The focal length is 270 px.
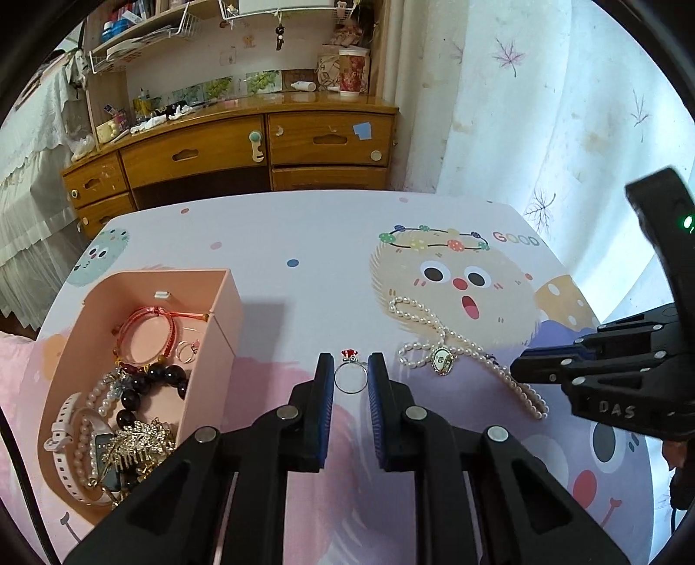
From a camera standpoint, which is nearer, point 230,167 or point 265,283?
point 265,283

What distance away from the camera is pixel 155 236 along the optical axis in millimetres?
264

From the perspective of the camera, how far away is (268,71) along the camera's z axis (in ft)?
2.626

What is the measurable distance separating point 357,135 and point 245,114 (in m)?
0.302

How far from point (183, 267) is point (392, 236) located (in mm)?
217

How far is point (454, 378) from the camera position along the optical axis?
0.551 ft

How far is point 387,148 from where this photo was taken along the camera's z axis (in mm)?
652

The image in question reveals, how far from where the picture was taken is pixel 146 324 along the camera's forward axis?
0.178m

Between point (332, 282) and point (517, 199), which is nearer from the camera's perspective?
point (332, 282)

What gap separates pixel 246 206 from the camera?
0.305m

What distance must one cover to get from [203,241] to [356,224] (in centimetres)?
16.8

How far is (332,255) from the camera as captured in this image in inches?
9.69

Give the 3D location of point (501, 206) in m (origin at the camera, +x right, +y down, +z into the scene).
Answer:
(0.245, -0.140, 0.356)

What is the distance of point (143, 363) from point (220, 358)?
0.242 feet

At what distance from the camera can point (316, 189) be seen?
0.730 m

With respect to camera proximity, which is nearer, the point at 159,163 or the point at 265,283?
the point at 265,283

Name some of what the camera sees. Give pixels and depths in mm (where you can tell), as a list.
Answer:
- wooden dresser [243,148]: 604 mm
- red cord bracelet [147,335]
- ring [350,376]
- white-strapped watch [64,439]
- counter [303,244]: 256 mm
- pink jewelry box [225,330]: 154 mm

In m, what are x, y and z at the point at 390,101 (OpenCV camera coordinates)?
(0.135, -0.586, 0.647)
